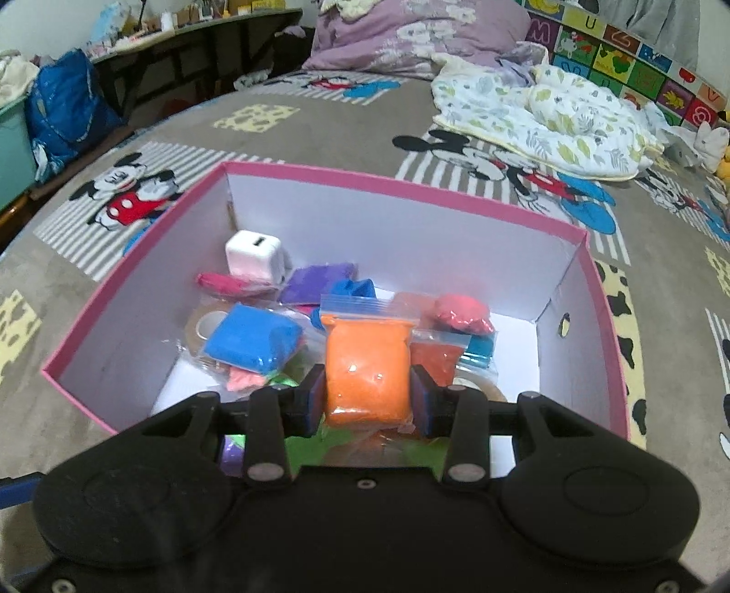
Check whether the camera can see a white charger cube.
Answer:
Yes.
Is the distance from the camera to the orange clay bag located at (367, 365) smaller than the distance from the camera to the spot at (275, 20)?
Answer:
Yes.
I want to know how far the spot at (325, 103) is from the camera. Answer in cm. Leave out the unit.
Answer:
63.5
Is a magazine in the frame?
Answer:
No.
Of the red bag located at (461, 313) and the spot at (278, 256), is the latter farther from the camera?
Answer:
Yes.
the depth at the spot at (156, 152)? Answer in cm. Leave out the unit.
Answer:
48.4
